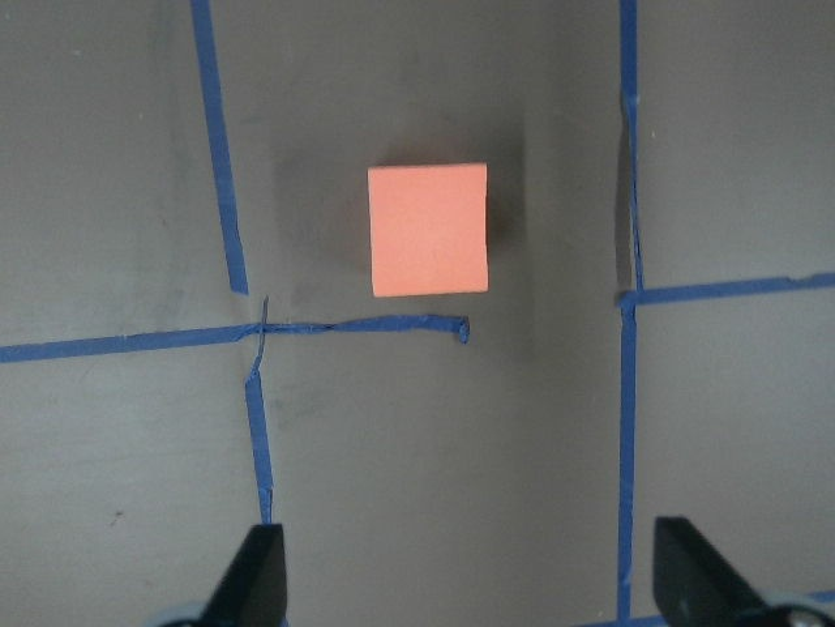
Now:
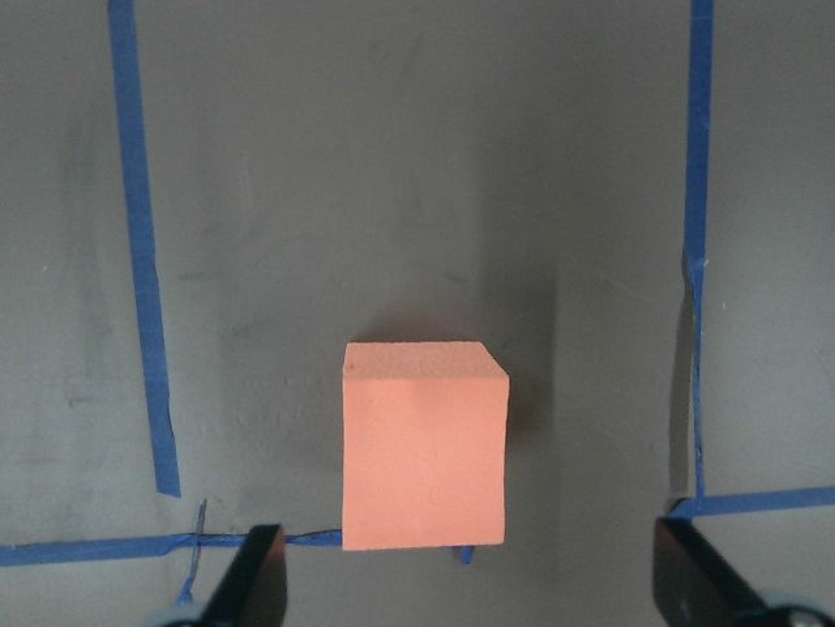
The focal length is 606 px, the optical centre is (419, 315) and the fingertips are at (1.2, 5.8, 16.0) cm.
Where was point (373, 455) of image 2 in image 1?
[393, 226]
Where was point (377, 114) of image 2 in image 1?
out of view
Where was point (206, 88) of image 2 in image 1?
out of view
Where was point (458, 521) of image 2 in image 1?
[454, 273]
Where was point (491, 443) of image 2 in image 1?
[475, 215]
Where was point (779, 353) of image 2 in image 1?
[698, 172]
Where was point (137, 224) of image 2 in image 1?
[208, 80]
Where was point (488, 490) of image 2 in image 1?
[475, 250]
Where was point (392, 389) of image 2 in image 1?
[403, 180]
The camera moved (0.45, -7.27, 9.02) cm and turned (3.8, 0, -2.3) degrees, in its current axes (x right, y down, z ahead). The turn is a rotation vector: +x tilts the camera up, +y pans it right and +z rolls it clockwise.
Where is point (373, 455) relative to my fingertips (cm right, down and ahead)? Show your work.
Same point in image 1: (393, 226)
Lens distortion: small
With the camera's turn undone = (393, 226) rotated by (-3.8, 0, 2.3) degrees = (396, 266)
Parallax in y = 266 - 455 = -189 px
Pixels from centre = 266 - 315 = -49 px
Depth = (focal length * move down - pixels from centre * move ahead) / parallax = (606 * (-7.27) - (-49) * 9.02) / (-189) = (-4405.62 - (-441.98)) / (-189) = -3963.64 / (-189) = 21.0 cm
Right of the camera = (x - centre x) * depth / focal length = (373 - 419) * 21.0 / 606 = -1.6 cm
Down from the camera = (y - centre y) * depth / focal length = (455 - 315) * 21.0 / 606 = 4.9 cm
From the fingertips = (right, down, depth) - fingertips = (-1.6, 4.9, 21.0) - (1.2, 5.8, 16.0) = (-2.8, -0.9, 5.0) cm
Is that point where the fingertips would close? no
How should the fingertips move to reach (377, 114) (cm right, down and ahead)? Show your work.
Same point in image 1: out of view, so can't triangulate
Depth ~ 24.6 cm
Right of the camera = (x - centre x) * depth / focal length = (377 - 419) * 24.6 / 606 = -1.7 cm
Down from the camera = (y - centre y) * depth / focal length = (114 - 315) * 24.6 / 606 = -8.2 cm
From the fingertips = (right, down, depth) - fingertips = (-1.7, -8.2, 24.6) - (1.2, 5.8, 16.0) = (-2.9, -14.0, 8.6) cm
Is that point where the fingertips would close? no
